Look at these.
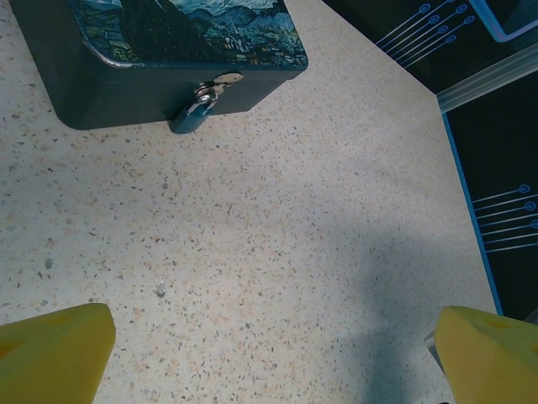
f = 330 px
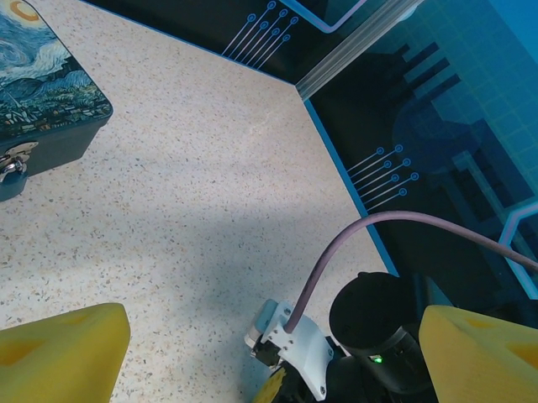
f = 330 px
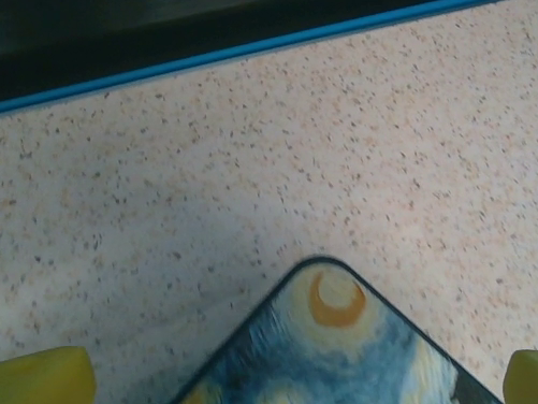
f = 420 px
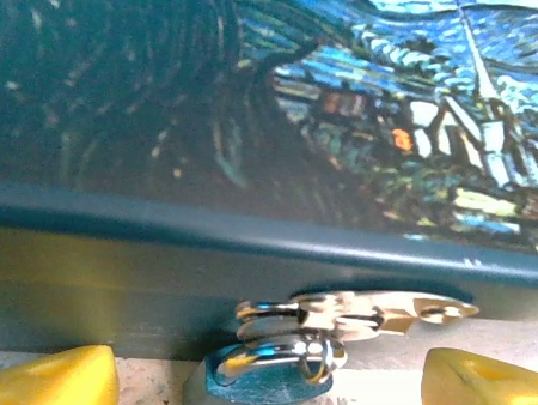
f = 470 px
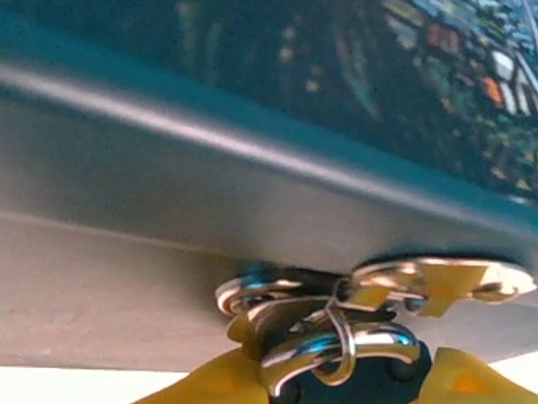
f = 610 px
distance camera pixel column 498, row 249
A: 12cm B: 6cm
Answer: B: 6cm
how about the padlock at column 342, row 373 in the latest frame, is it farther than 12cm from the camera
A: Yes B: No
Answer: B: No
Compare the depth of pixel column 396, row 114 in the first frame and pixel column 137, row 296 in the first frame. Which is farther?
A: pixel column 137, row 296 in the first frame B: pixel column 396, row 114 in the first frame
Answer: B: pixel column 396, row 114 in the first frame
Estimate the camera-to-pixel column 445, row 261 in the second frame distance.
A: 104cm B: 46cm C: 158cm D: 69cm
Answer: D: 69cm
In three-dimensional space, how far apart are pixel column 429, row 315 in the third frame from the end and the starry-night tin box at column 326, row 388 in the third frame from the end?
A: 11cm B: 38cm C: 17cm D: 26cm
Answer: A: 11cm
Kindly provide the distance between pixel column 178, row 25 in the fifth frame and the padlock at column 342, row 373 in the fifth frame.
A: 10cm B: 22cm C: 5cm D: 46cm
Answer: C: 5cm
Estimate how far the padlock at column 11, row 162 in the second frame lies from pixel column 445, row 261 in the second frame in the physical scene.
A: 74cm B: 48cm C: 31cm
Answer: A: 74cm
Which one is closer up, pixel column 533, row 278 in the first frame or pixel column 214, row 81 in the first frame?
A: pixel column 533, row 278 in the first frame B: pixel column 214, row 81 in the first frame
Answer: B: pixel column 214, row 81 in the first frame
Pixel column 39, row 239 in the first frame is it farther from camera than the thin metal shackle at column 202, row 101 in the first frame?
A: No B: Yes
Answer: A: No
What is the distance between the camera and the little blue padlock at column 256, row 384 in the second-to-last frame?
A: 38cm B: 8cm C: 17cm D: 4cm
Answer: B: 8cm
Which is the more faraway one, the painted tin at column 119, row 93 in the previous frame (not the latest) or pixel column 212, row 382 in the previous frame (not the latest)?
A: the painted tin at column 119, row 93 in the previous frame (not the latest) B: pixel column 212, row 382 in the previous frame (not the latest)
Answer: B: pixel column 212, row 382 in the previous frame (not the latest)
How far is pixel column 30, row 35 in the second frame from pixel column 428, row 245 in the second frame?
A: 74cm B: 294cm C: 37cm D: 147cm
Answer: A: 74cm
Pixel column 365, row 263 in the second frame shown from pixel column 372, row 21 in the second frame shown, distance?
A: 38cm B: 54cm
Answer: B: 54cm
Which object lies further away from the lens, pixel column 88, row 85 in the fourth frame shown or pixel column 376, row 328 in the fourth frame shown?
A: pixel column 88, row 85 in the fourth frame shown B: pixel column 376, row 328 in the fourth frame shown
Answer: B: pixel column 376, row 328 in the fourth frame shown
